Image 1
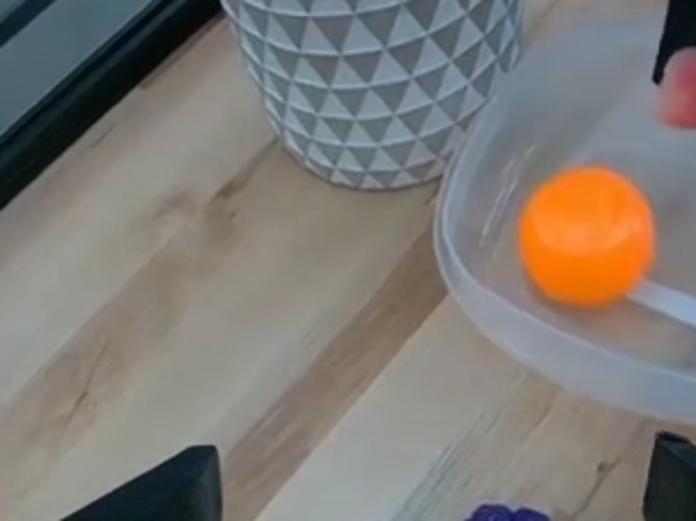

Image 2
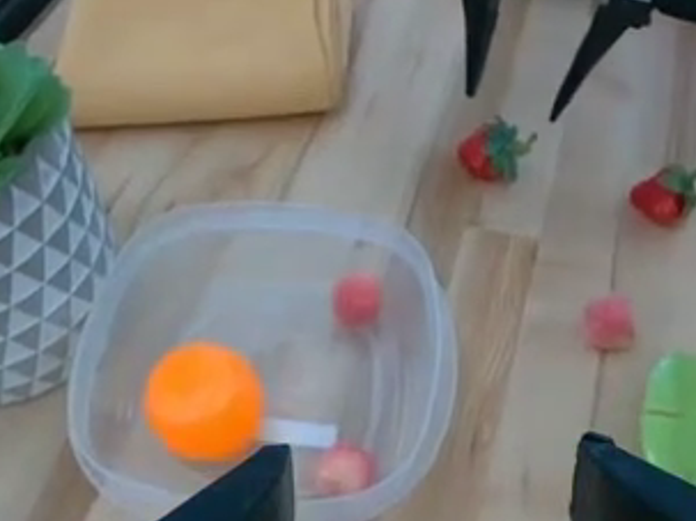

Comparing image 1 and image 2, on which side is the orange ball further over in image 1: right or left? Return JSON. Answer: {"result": "right"}
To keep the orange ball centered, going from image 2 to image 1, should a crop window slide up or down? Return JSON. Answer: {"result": "up"}
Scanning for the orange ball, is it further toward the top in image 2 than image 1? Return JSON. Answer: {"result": "no"}
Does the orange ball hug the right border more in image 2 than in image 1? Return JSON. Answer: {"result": "no"}
